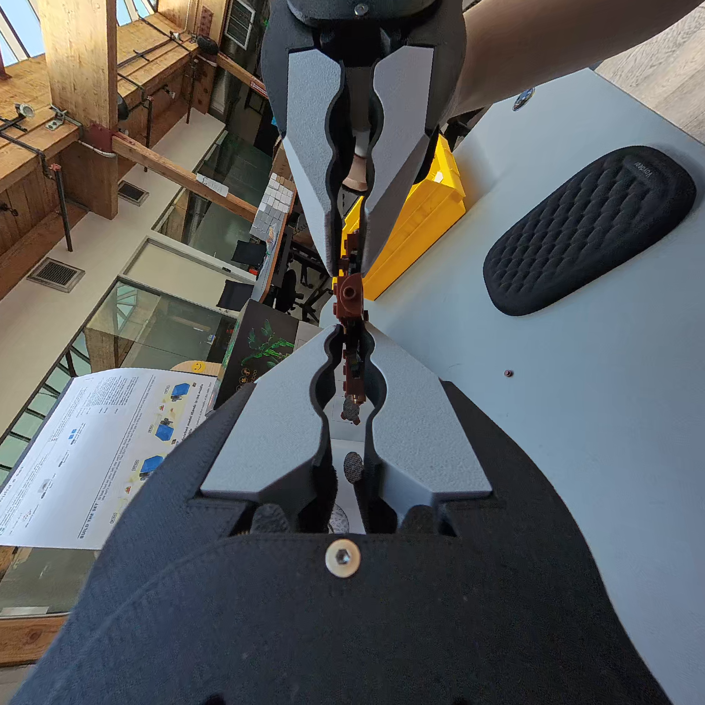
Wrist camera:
The grey table at (572, 438) has a depth from the camera of 26.4 cm.
The dark box at (259, 347) has a depth from the camera of 47.2 cm.
The yellow bin at (414, 229) has a depth from the camera of 52.0 cm.
The printed instruction sheet at (95, 451) has a depth from the camera of 47.1 cm.
Pixel (412, 150) has a depth from the camera of 12.4 cm.
